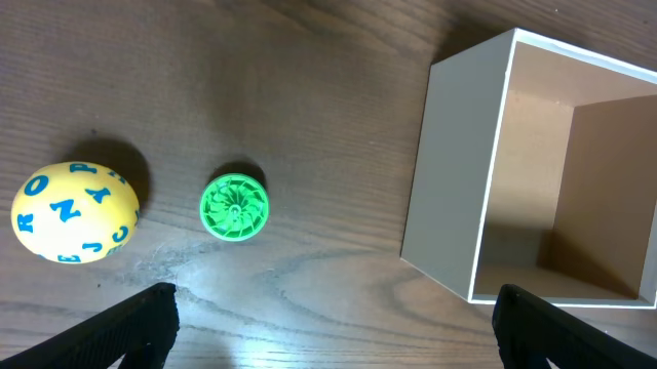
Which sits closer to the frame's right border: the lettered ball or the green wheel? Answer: the green wheel
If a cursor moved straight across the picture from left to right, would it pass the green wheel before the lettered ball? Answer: no
